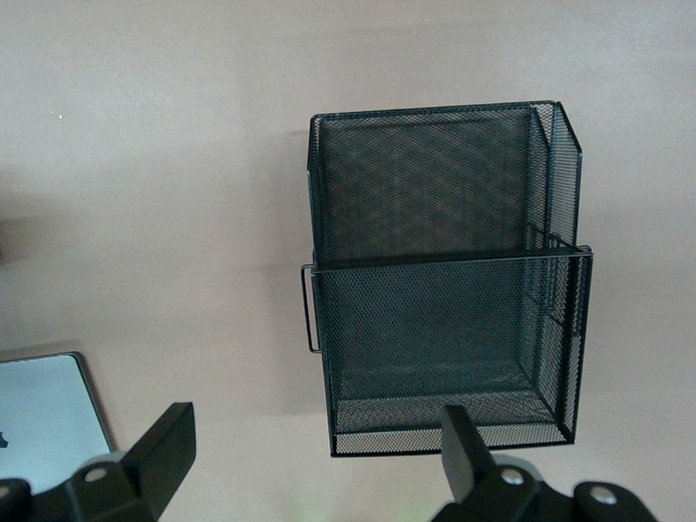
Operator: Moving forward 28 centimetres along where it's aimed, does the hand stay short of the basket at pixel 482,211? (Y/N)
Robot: Y
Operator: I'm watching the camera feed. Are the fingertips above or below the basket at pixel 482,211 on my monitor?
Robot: below
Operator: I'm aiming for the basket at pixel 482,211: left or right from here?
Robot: right
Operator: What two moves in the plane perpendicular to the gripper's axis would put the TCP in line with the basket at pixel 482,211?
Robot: 17.2 centimetres right, then 8.1 centimetres up
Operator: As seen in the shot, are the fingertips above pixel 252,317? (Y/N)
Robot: N
